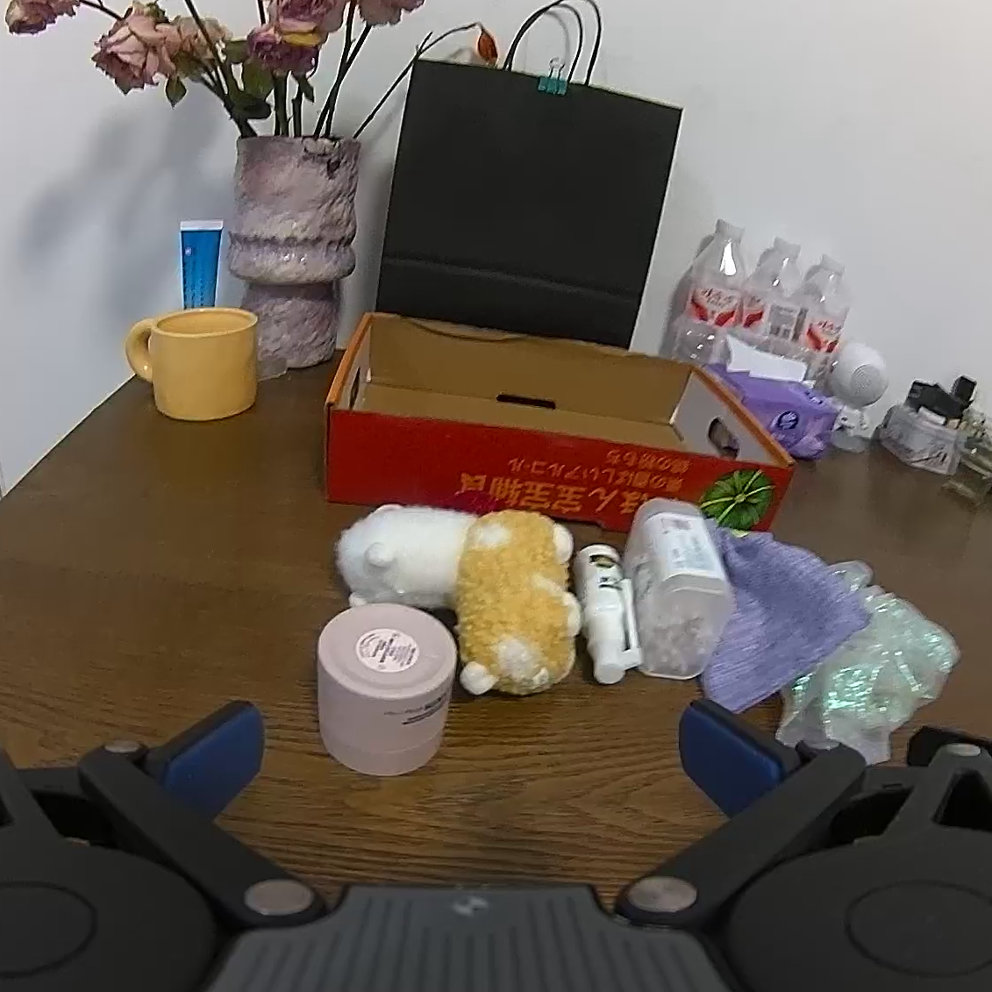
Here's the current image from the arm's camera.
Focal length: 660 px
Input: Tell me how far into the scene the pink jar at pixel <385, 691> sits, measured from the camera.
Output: 23.7 cm
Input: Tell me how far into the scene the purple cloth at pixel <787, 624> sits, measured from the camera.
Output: 32.5 cm
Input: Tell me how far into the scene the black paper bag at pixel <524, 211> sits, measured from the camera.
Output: 55.1 cm
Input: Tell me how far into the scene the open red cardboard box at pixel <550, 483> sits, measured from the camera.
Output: 43.1 cm
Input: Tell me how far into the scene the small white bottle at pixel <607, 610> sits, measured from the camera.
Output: 33.7 cm
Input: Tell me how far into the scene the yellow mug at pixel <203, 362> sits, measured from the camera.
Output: 48.7 cm
